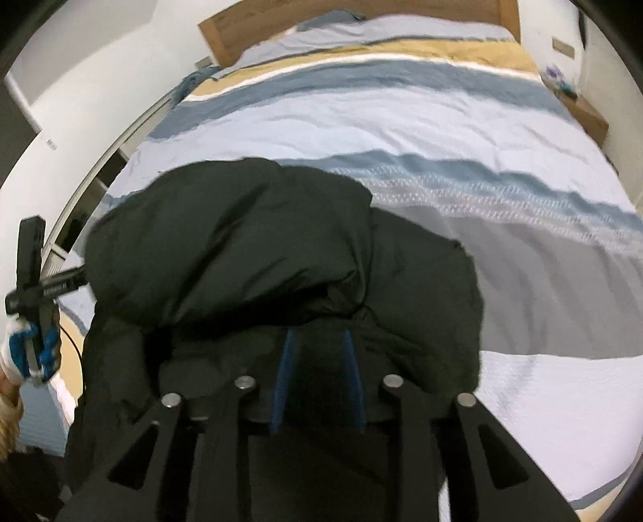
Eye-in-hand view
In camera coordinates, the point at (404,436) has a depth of 5 centimetres.
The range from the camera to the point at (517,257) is 20 centimetres.
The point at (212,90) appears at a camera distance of 92 centimetres.
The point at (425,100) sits 39 centimetres from the camera.
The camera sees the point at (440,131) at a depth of 33 centimetres.
